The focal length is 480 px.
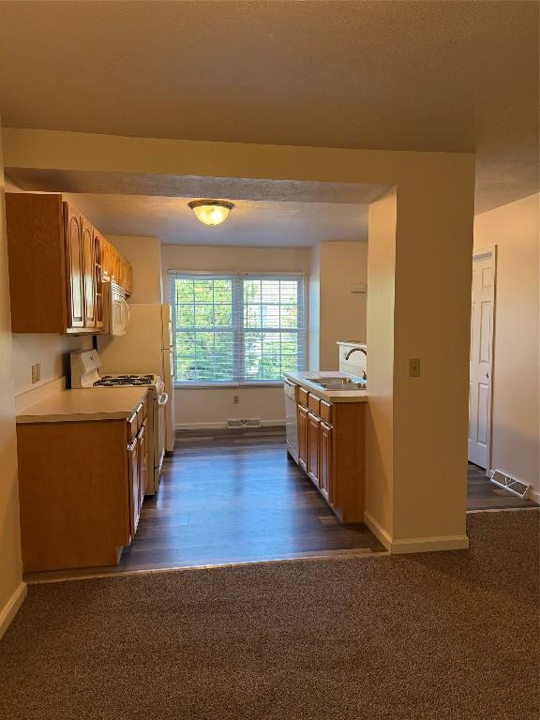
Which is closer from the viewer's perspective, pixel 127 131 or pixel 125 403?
pixel 127 131

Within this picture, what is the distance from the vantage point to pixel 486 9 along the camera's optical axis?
5.06 feet

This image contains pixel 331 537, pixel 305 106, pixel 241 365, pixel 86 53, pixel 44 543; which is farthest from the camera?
pixel 241 365

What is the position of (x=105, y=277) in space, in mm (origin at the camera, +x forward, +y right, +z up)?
(3840, -1320, 658)

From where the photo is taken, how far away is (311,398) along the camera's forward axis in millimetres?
3906

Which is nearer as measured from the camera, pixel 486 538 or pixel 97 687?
pixel 97 687

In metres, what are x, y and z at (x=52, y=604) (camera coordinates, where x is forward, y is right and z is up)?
(2.39, -1.08, -1.22)

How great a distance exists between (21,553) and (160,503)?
4.19 ft

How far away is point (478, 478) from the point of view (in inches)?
171

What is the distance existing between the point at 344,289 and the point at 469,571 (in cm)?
403

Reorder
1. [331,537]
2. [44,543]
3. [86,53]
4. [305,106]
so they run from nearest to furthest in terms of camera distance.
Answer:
[86,53] < [305,106] < [44,543] < [331,537]

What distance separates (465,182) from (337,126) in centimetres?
94

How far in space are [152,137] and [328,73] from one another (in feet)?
3.48

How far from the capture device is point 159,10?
153 cm

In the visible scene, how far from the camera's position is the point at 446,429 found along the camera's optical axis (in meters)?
2.94

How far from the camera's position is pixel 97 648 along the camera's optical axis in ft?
6.77

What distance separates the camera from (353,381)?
443 cm

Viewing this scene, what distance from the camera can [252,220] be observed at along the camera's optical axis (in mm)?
4707

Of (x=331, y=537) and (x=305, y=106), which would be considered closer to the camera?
(x=305, y=106)

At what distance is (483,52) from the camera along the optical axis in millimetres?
1769

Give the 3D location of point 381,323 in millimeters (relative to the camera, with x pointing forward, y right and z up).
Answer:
(3051, 708, 230)

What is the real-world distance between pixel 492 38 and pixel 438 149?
1.09 m

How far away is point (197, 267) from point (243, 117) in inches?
162
